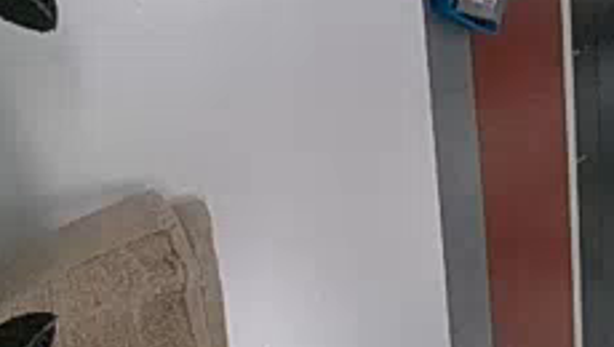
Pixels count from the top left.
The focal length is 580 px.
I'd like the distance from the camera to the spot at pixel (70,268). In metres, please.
0.220 metres.
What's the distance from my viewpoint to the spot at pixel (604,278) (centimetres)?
325.3 centimetres.
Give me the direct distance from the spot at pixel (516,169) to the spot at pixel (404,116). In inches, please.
84.3 inches.
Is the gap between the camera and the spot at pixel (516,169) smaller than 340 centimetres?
Yes.
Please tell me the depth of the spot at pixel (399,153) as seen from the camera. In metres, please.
0.369 metres.
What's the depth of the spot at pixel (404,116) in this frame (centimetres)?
37.1 centimetres.
